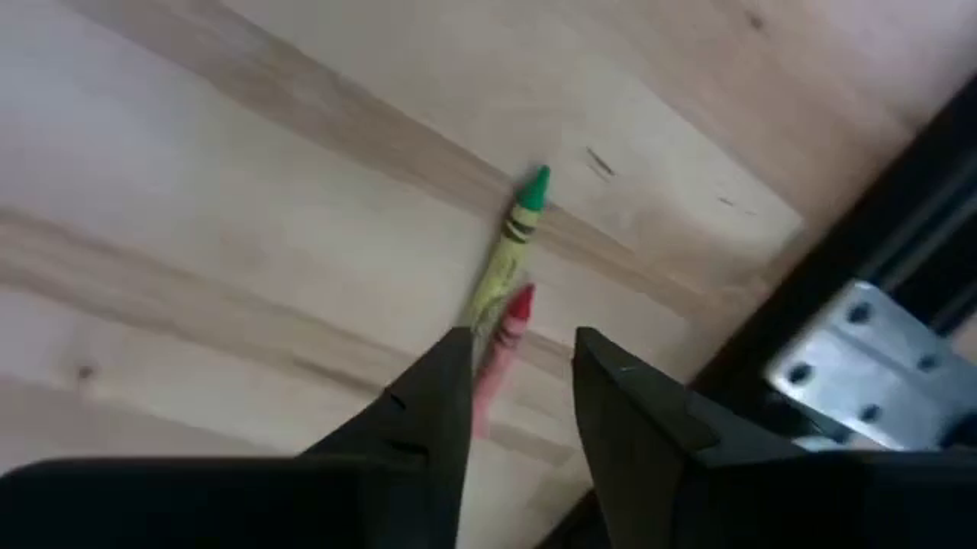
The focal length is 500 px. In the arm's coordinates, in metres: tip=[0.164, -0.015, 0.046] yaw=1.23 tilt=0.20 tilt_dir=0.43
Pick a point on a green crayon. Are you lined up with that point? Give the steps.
Green crayon: pixel (512, 253)
Where the gripper would land: (492, 242)
Error right in the image ~ 0.005 m
Error up in the image ~ -0.003 m
Image right, in the arm's axes = (cos(yaw), sin(yaw)) = (cos(1.23), sin(1.23)) = (0.334, 0.942)
Image up, in the arm's axes = (-sin(yaw), cos(yaw)) = (-0.942, 0.334)
Move = error right * image right + error up * image up = 0.005 * (0.334, 0.942) + (-0.003) * (-0.942, 0.334) = (0.004, 0.004) m
Goal = tip + move = (0.164, -0.015) + (0.004, 0.004) = (0.168, -0.011) m
Length of the move = sqrt(0.004**2 + 0.004**2) = 0.006 m
Lined up (within 0.02 m)? 0.006 < 0.02, so yes
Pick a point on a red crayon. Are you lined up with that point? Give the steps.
Red crayon: pixel (503, 346)
Where the gripper would land: (492, 242)
Error right in the image ~ 0.004 m
Error up in the image ~ -0.040 m
Image right, in the arm's axes = (cos(yaw), sin(yaw)) = (cos(1.23), sin(1.23)) = (0.334, 0.942)
Image up, in the arm's axes = (-sin(yaw), cos(yaw)) = (-0.942, 0.334)
Move = error right * image right + error up * image up = 0.004 * (0.334, 0.942) + (-0.040) * (-0.942, 0.334) = (0.039, -0.010) m
Goal = tip + move = (0.164, -0.015) + (0.039, -0.010) = (0.203, -0.025) m
Length of the move = sqrt(0.039**2 + (-0.010)**2) = 0.040 m
Lined up (within 0.02 m)? 0.040 >= 0.02, so no
